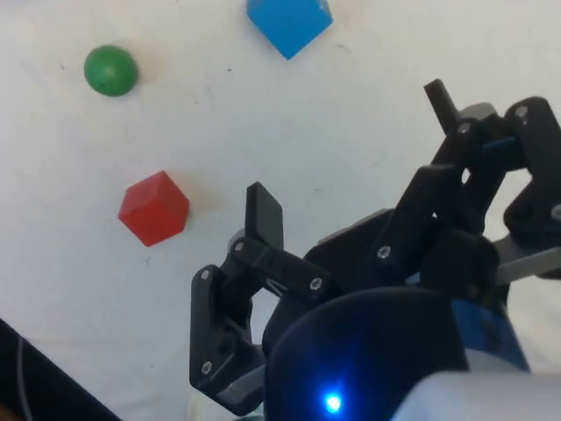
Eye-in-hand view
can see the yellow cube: No
